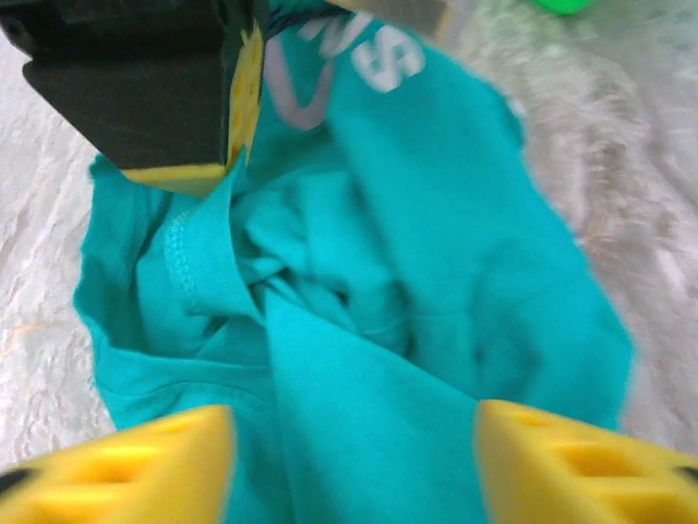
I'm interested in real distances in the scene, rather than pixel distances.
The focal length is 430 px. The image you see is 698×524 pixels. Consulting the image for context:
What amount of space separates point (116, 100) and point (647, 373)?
29.5cm

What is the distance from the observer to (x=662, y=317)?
27.2 centimetres

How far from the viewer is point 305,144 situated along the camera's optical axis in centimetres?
21.3

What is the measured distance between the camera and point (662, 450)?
0.220 ft

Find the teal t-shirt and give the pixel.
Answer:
(458, 273)

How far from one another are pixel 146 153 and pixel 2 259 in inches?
4.19

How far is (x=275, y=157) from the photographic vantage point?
0.685ft

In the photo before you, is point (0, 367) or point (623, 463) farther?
point (0, 367)

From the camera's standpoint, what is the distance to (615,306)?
0.871ft

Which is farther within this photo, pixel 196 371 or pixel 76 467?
pixel 196 371

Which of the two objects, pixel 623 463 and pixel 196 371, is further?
pixel 196 371

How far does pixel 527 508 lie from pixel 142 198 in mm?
175

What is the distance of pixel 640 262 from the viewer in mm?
288

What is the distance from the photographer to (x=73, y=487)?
2.39 inches

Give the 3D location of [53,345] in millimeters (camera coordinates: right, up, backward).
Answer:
(-121, -34, -173)

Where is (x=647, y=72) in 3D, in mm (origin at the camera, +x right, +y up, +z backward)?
(287, 184, -408)

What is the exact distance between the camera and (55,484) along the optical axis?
61 millimetres

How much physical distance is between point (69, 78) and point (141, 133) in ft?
0.07
